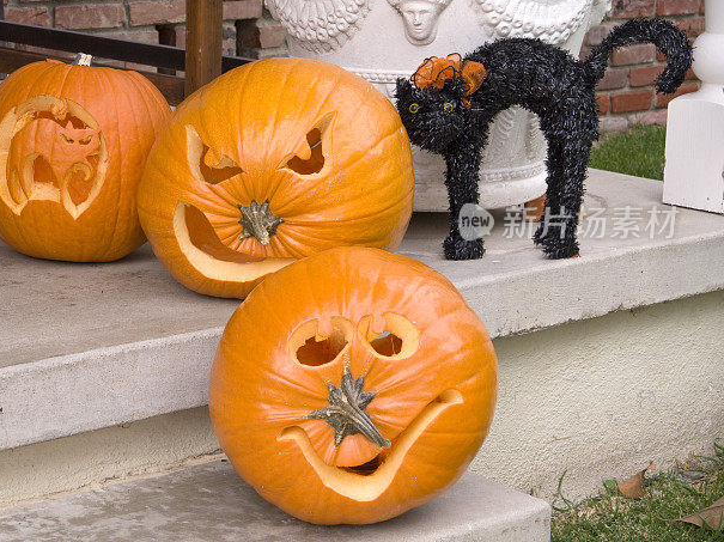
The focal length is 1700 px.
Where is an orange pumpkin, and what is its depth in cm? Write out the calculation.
Pixel: (353, 387)
Edge pixels: (219, 439), (487, 334)
Apparent size = √((487 - 219)² + (439 - 334)²) = 288 px
True size ≈ 32.0 cm
Distance = focal length · true size / apparent size = 1700 · 32.0 / 288 = 188.9 cm
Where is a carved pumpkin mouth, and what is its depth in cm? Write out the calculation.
Pixel: (381, 463)
Edge pixels: (318, 477), (462, 401)
Apparent size = √((462 - 318)² + (477 - 401)²) = 163 px
True size ≈ 18.0 cm
Distance = focal length · true size / apparent size = 1700 · 18.0 / 163 = 187.7 cm
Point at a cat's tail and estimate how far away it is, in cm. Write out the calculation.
Pixel: (644, 35)
Edge pixels: (591, 50), (689, 50)
Apparent size = 689 - 591 = 98 px
True size ≈ 13.8 cm
Distance = focal length · true size / apparent size = 1700 · 13.8 / 98 = 239.4 cm
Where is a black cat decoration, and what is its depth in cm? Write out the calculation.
Pixel: (537, 89)
Edge pixels: (430, 151), (686, 41)
Apparent size = √((686 - 430)² + (151 - 41)²) = 279 px
True size ≈ 37.7 cm
Distance = focal length · true size / apparent size = 1700 · 37.7 / 279 = 229.7 cm
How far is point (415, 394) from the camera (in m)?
1.873
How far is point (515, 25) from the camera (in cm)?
238.0
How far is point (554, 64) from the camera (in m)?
2.286
